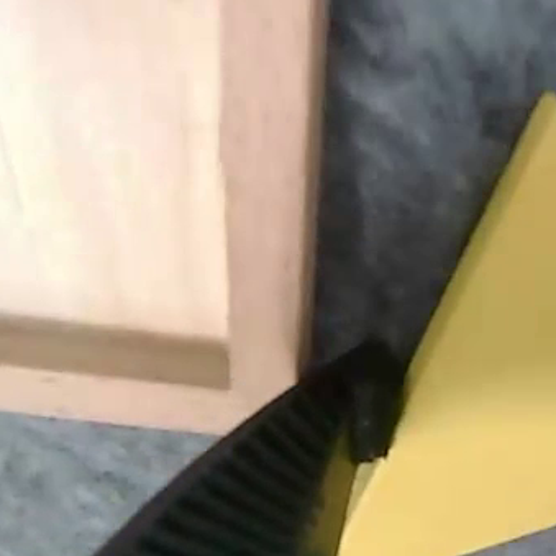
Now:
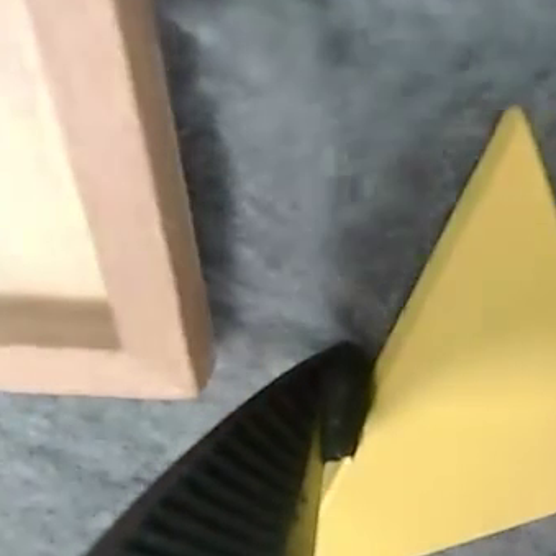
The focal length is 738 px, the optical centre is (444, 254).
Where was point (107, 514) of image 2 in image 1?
hidden
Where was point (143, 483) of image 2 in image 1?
hidden
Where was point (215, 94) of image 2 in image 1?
[359, 153]
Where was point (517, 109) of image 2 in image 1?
moved
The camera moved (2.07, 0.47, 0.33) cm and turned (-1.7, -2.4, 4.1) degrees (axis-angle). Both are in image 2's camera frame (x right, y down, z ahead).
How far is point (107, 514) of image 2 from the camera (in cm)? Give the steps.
Match in image 1: hidden, so can't triangulate
Depth by eye ≈ 14.4 cm
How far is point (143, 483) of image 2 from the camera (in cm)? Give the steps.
Match in image 1: hidden, so can't triangulate
Depth by eye ≈ 13.7 cm
